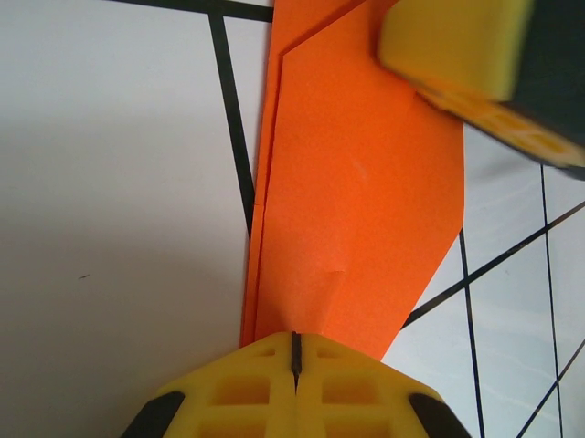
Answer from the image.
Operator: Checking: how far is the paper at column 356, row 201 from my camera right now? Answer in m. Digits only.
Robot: 0.108
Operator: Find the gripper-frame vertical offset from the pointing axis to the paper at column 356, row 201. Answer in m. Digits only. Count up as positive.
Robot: 0.029
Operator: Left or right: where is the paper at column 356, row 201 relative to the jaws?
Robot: right
